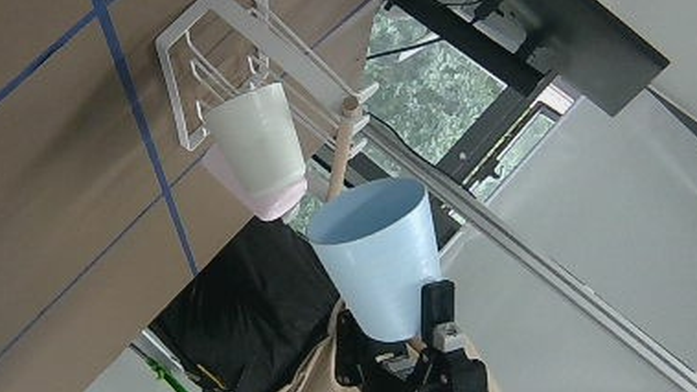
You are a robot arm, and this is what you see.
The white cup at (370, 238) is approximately 0.072 m in width.
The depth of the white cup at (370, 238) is 0.523 m.
